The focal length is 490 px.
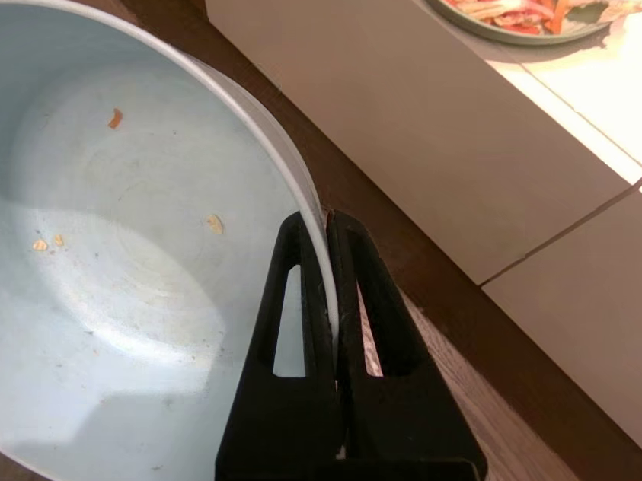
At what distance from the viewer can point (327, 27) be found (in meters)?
0.541

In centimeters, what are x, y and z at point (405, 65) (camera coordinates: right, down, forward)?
(8.1, -16.8, 48.0)

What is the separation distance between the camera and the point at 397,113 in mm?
545

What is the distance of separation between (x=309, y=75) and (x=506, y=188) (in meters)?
0.302

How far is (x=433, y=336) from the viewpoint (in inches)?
29.39

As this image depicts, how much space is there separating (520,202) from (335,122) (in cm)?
28.6

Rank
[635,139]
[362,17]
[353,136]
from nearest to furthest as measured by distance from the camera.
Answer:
[635,139] < [362,17] < [353,136]

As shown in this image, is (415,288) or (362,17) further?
(415,288)

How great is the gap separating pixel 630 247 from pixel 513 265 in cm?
15.6

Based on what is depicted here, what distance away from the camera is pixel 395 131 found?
0.571 metres

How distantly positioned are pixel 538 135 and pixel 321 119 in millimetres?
350

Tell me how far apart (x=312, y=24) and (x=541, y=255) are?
1.155 ft

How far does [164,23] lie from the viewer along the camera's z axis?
92.6cm

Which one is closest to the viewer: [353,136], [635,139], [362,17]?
[635,139]

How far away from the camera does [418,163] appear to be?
0.577m

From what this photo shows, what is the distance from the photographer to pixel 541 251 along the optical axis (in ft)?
1.656

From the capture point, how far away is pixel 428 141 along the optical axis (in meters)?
0.533

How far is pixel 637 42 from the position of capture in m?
0.420

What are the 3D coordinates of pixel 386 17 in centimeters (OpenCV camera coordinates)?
(5.9, -20.6, 45.6)

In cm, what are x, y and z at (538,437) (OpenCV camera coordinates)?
(30.6, 28.0, 71.5)

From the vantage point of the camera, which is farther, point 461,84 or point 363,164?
point 363,164

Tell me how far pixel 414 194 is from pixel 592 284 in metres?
0.230

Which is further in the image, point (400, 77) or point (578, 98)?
point (400, 77)
